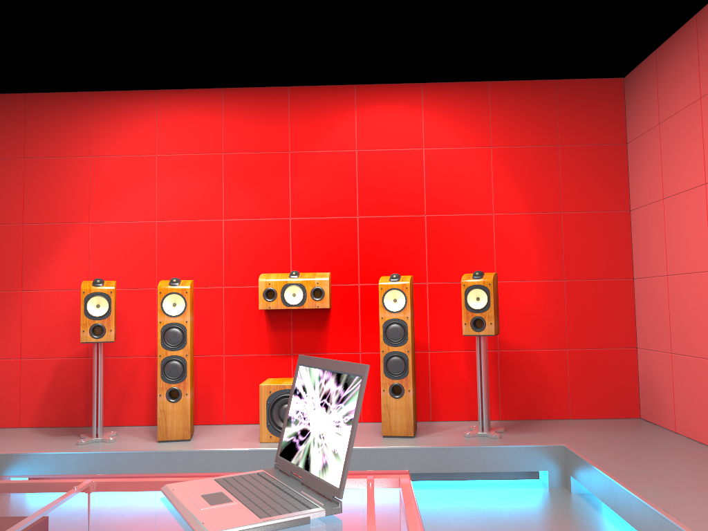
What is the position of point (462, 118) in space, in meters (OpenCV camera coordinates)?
(0.81, -1.09, 4.56)

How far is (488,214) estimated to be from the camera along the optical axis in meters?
4.51

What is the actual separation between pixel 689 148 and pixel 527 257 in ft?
4.20

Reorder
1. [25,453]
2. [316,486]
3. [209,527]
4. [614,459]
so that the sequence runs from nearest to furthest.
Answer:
1. [209,527]
2. [316,486]
3. [614,459]
4. [25,453]

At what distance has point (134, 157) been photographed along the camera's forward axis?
181 inches

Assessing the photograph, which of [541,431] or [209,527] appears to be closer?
[209,527]

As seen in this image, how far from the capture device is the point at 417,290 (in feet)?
14.7

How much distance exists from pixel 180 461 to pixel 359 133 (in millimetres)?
2579

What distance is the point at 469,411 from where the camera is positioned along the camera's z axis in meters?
4.42

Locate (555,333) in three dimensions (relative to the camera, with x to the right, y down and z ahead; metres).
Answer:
(1.46, 0.49, 4.45)

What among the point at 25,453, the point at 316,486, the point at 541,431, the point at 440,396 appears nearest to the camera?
the point at 316,486

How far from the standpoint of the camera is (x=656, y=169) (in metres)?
4.08

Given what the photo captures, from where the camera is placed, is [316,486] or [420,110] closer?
[316,486]

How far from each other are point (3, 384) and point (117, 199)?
1.59 meters

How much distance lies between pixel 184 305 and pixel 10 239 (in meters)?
1.65

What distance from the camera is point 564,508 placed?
10.7ft

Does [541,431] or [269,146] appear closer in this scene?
[541,431]

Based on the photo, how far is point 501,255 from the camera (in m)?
4.49

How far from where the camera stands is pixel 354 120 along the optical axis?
458cm

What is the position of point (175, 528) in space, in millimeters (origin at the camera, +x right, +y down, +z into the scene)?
(-329, 484, 1128)

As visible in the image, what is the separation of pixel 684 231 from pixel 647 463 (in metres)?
1.44

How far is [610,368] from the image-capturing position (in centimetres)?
442

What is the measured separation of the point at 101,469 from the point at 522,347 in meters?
2.90
